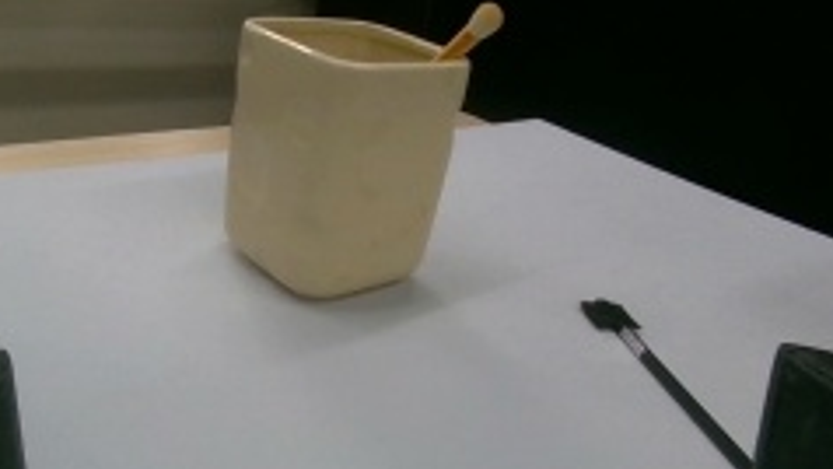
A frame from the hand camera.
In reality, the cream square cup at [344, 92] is 9.7 cm wide.
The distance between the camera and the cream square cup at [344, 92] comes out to 29.7 cm.
